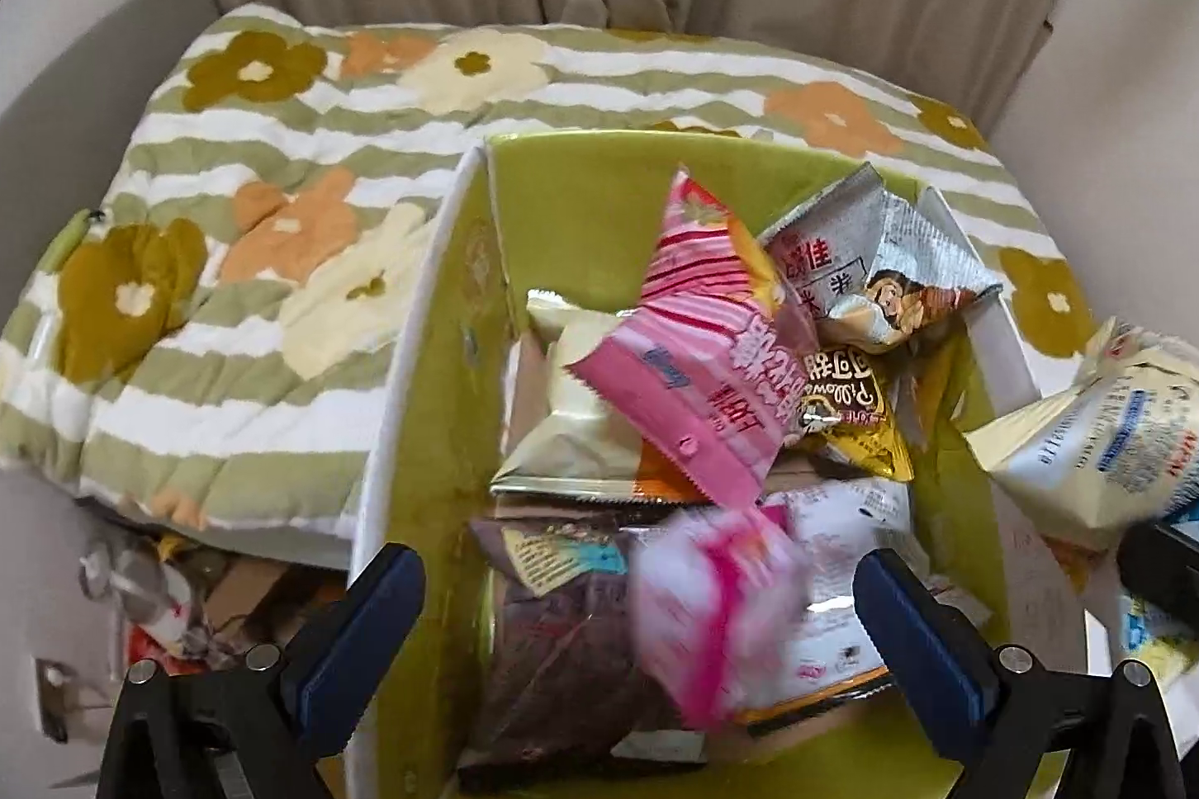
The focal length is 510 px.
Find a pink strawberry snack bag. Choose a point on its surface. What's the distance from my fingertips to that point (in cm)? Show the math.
Where the fingertips would meet: at (635, 545), depth ≈ 13.1 cm
Pink strawberry snack bag: at (703, 368), depth ≈ 17.6 cm
Forward = object depth − fingertip depth = 17.6 − 13.1 = 4.5 cm
Right of the fingertips ≈ 2.4 cm
Down from the fingertips ≈ -5.0 cm
Total distance = √(forward² + right² + down²) = √(4.5² + 2.4² + (-5.0)²) = 7.1 cm
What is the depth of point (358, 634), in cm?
7.6
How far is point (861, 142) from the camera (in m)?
0.738
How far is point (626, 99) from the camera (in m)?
0.708
